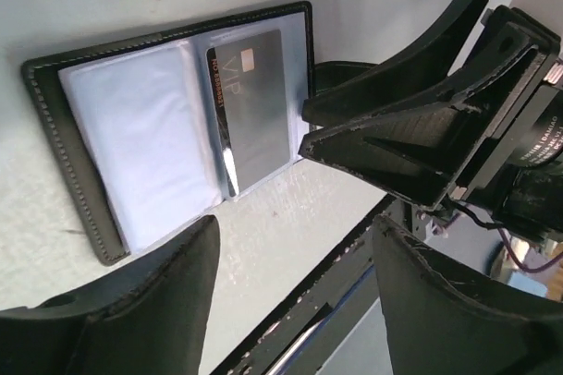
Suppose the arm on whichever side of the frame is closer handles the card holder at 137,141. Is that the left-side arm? yes
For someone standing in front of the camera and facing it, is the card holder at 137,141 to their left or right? right
